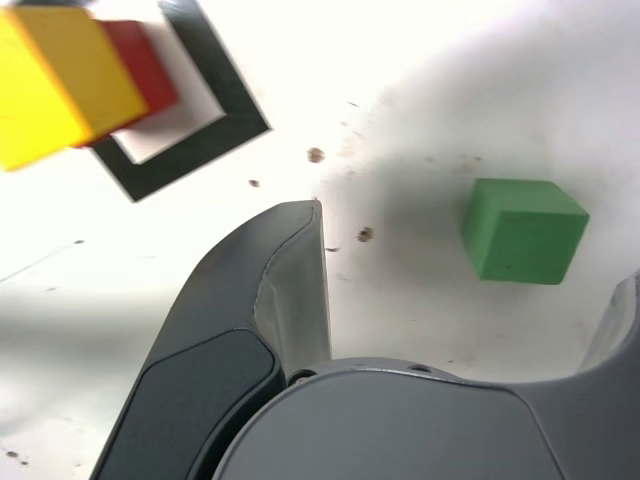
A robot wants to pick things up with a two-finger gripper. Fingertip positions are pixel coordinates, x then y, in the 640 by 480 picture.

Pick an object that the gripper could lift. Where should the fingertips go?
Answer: [[478, 284], [565, 140]]

